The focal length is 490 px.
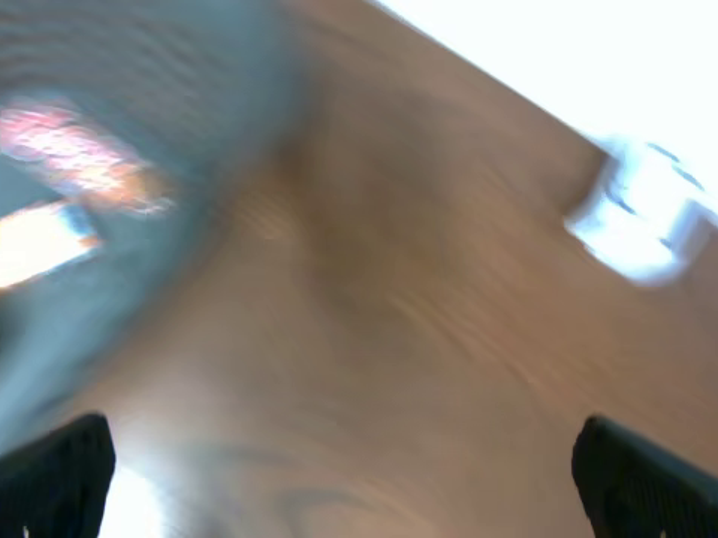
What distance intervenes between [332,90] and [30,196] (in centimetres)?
34.4

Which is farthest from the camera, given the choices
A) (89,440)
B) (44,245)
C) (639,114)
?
(639,114)

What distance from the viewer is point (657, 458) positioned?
74 mm

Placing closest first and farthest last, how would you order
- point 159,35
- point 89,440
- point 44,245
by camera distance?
1. point 89,440
2. point 44,245
3. point 159,35

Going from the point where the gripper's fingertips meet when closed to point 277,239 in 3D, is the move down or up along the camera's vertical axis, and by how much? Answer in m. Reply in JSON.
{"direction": "up", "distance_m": 0.065}

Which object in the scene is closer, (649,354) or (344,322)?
(344,322)

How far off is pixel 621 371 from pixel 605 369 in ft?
0.075

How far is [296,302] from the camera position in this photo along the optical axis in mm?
511

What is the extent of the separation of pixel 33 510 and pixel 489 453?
0.517 m

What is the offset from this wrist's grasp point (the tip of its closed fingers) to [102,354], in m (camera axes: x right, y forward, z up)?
(-0.225, 0.330, -0.043)

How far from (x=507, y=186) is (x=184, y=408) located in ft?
1.482

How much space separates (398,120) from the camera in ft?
1.954

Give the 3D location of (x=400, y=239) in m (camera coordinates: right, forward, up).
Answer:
(0.046, 0.558, 0.033)

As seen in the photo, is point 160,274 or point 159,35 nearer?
point 160,274

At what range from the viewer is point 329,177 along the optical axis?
554 mm

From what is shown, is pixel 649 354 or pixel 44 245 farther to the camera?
pixel 649 354

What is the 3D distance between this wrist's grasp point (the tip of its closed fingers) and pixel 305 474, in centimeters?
41.5

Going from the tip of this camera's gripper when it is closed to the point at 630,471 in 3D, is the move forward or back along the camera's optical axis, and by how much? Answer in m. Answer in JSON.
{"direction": "back", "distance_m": 0.017}

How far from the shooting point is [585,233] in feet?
2.046

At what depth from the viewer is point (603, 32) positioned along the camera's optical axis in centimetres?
52.9

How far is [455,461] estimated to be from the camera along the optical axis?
1.684 feet

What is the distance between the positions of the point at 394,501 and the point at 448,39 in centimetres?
55.8

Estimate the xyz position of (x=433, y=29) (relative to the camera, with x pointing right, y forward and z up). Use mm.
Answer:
(96, 632, 312)

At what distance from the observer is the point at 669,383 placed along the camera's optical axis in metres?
0.602

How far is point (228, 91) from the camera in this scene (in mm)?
538

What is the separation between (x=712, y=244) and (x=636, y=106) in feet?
0.777

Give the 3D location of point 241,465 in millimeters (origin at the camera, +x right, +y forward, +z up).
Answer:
(-113, 459, -188)
